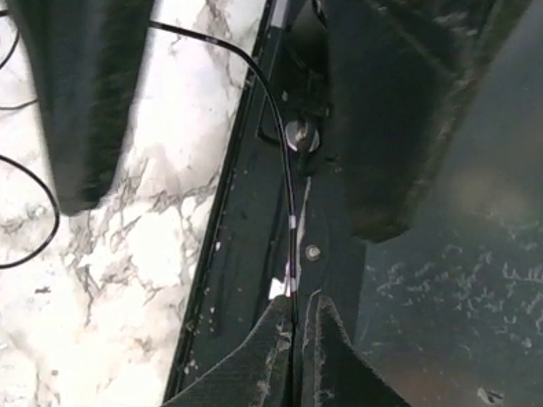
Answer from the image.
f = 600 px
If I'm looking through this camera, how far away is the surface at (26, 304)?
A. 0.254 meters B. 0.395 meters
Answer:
B. 0.395 meters
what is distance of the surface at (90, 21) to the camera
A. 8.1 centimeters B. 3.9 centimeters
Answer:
A. 8.1 centimeters
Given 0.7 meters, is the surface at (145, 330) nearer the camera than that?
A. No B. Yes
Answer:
B. Yes
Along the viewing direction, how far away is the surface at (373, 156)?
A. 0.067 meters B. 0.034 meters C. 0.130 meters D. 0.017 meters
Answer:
C. 0.130 meters
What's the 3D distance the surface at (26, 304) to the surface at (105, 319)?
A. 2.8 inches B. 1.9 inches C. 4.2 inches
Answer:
B. 1.9 inches
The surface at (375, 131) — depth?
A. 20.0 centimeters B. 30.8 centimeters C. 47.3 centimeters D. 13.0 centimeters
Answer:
D. 13.0 centimeters
